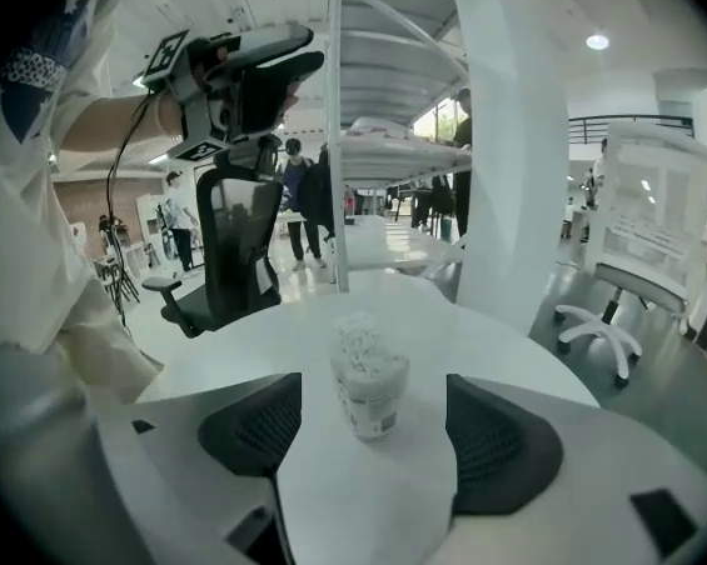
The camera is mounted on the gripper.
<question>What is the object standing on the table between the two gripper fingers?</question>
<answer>A clear plastic cup</answer>
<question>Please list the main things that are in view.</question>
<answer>Gripper fingers, clear cup, white table, chairs, shelving, pillar, people</answer>
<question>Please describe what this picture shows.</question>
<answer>A wide-angle view from a gripper shows its two dark fingers pointed towards an object on a white surface, in a bright indoor workspace with chairs, shelving and several people.</answer>
<question>Length of the straight line joining pixel [541, 360] and the round white table at [502, 353]? Reply in plain English.</question>
<answer>About 5.1 cm, straight-line.</answer>
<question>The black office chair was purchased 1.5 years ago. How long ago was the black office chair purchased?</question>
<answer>1.5 years ago</answer>
